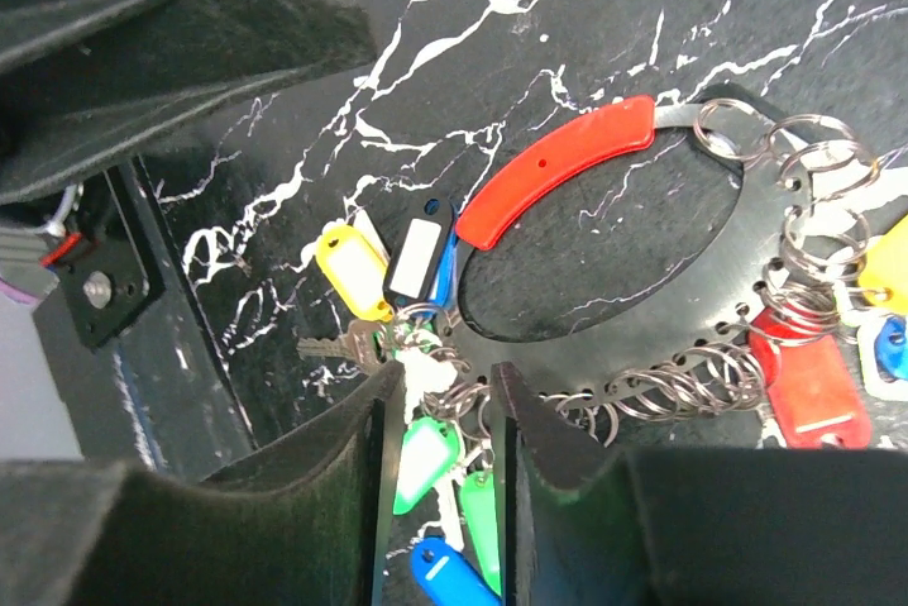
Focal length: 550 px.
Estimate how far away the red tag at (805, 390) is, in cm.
14.8
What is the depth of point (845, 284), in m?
0.160
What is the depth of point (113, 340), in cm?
31.0
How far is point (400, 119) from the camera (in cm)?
22.9
